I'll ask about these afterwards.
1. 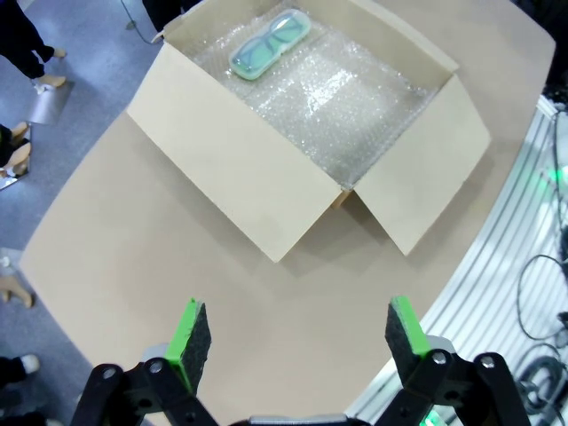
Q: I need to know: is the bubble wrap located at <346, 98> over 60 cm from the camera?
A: No.
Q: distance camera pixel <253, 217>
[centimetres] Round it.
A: The camera is 41 cm from pixel <253, 217>.
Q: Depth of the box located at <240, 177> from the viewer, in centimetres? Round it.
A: That's 40 cm.
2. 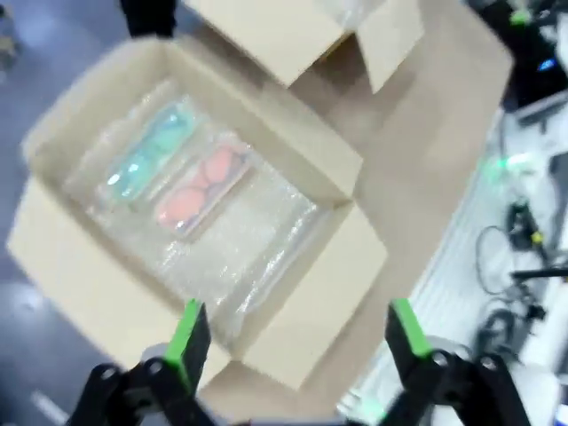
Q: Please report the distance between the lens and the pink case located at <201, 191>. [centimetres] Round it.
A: About 47 cm.
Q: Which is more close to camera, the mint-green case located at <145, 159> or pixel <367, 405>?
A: The mint-green case located at <145, 159> is closest.
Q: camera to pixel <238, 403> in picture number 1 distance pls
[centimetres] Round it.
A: 42 cm, roughly.
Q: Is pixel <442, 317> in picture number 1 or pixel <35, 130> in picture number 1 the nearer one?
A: Pixel <442, 317> in picture number 1 is nearer the lens.
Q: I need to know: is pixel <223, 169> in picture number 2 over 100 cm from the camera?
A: No.
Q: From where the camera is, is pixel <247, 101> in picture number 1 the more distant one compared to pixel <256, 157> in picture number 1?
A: Yes.
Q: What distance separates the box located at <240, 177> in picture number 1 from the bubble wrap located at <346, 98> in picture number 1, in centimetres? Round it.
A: It's about 23 cm.
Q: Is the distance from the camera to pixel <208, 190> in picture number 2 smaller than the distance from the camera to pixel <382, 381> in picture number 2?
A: Yes.
